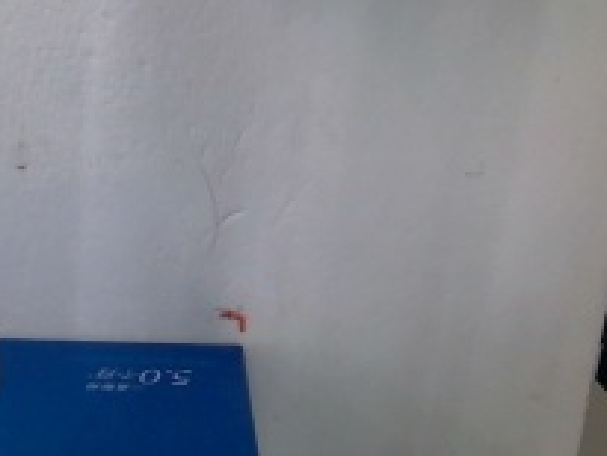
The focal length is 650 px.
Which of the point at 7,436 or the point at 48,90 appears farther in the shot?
the point at 48,90

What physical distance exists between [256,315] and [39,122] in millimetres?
102

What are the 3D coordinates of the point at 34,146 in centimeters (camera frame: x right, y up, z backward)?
(-9.2, 2.8, -21.2)

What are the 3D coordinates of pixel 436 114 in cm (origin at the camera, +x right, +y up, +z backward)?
(4.6, 4.0, -23.3)

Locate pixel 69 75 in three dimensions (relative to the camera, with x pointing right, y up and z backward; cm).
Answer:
(-7.8, 5.1, -20.9)

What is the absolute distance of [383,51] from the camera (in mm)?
225

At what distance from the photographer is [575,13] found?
233 millimetres

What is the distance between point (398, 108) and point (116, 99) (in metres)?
0.097

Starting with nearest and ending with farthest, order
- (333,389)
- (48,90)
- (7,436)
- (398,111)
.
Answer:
1. (7,436)
2. (48,90)
3. (398,111)
4. (333,389)

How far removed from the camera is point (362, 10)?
22.0 centimetres

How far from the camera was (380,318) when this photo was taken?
0.247 m

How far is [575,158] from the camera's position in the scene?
245mm

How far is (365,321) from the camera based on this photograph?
24.7 centimetres

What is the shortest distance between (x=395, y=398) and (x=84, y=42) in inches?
6.87

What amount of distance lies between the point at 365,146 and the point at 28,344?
0.459 ft

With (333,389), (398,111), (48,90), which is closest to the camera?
(48,90)

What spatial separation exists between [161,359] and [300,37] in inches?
4.72

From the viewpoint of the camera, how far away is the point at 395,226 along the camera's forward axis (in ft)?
0.787

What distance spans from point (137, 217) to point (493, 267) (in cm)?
13.4

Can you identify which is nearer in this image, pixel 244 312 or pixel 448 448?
pixel 244 312

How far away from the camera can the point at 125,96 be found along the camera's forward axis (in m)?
0.213

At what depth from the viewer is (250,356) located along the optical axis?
9.54 inches

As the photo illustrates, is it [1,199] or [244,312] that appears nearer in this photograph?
[1,199]
